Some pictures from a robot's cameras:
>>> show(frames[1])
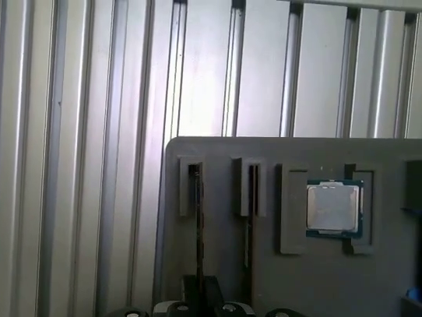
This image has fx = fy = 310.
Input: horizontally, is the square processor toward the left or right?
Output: Right
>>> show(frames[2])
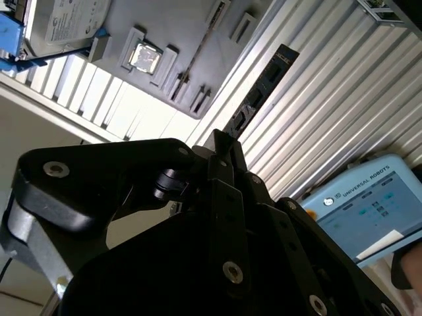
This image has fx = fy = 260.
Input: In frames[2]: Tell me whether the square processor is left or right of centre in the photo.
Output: Left
